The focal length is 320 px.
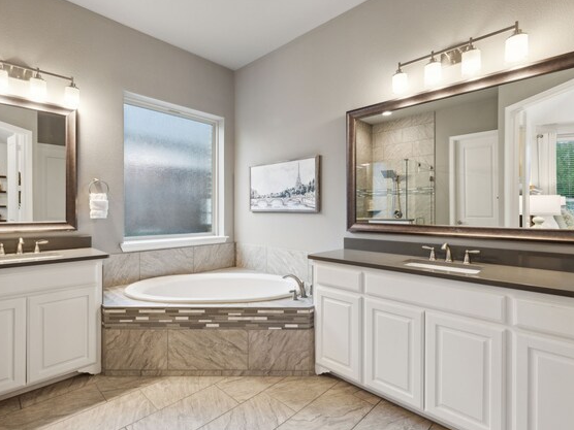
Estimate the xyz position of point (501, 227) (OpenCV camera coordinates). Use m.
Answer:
(1.22, 0.07, 1.93)

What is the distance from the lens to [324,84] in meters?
2.78

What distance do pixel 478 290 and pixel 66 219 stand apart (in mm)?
2723

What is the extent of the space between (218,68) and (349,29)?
148 centimetres

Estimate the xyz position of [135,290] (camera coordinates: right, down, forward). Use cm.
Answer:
(-118, 58, 246)

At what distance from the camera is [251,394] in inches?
79.2

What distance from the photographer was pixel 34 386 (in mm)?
1964

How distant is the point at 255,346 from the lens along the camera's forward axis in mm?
2222

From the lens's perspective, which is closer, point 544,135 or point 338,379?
point 544,135

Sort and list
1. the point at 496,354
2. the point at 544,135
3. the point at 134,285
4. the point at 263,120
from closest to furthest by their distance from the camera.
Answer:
1. the point at 496,354
2. the point at 544,135
3. the point at 134,285
4. the point at 263,120

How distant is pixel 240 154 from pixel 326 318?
2083 millimetres

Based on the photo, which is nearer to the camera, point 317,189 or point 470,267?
point 470,267

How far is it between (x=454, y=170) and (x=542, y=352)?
43.6 inches

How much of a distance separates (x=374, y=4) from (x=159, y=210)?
99.8 inches

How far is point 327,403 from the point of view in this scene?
1.95 m

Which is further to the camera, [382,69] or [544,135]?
[382,69]

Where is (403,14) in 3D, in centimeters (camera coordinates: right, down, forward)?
(81, -140, 231)

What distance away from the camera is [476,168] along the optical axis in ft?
6.65

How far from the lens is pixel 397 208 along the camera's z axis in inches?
93.3

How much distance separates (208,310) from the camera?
2.19 metres

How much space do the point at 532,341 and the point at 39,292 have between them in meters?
2.57

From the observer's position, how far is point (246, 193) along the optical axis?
3.49 metres

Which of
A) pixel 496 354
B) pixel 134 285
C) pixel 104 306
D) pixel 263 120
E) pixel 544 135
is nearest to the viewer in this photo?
pixel 496 354
